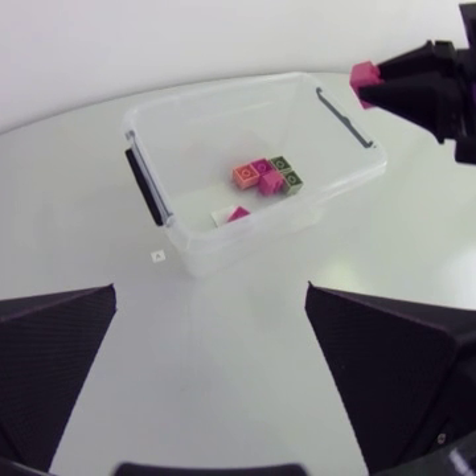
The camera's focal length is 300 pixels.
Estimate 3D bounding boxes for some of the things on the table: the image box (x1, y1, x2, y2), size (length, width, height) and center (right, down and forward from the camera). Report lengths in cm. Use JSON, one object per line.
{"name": "clear plastic storage box", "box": [124, 73, 386, 276], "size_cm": [30.0, 20.6, 17.7], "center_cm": [2.4, -7.4, 39.3]}

